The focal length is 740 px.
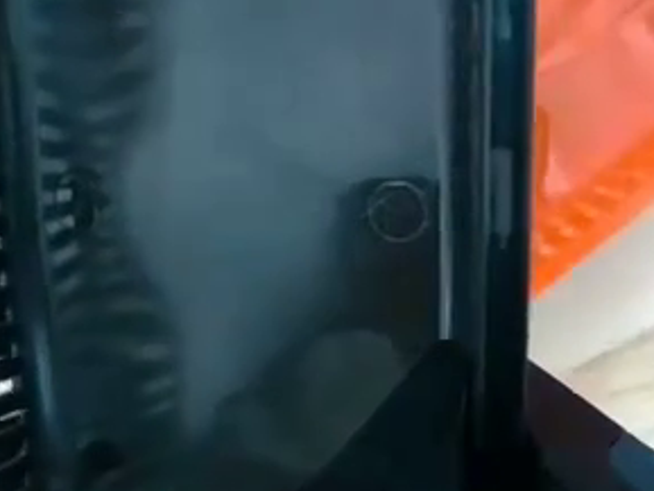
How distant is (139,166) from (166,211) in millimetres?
12

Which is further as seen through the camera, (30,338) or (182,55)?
(30,338)

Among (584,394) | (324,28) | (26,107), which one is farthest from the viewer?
(584,394)

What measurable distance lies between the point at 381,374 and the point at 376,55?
0.07 meters

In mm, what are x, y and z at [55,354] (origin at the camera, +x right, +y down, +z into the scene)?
(-64, 26, 182)

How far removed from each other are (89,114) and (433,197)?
82 mm

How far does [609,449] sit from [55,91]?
0.15 metres

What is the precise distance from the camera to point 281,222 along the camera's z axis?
15.8 centimetres

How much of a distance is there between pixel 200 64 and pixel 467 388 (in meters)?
0.10

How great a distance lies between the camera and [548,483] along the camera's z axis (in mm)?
65

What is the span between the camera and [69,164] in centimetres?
17.5

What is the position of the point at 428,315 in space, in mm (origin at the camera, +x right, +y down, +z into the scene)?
(21, 14, 148)

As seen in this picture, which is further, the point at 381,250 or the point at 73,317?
the point at 73,317

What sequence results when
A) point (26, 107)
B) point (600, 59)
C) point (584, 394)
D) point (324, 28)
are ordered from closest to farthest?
point (324, 28), point (26, 107), point (600, 59), point (584, 394)

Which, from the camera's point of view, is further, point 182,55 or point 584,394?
point 584,394

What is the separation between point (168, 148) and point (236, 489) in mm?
78

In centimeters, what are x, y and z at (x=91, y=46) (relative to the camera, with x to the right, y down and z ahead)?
(-5.2, -4.5, 16.9)

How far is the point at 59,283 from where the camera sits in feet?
0.59

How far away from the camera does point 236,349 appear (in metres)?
0.17

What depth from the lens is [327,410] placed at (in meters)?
0.16

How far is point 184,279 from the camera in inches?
6.61

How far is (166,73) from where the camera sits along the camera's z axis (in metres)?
0.16

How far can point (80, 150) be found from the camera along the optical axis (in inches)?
6.83
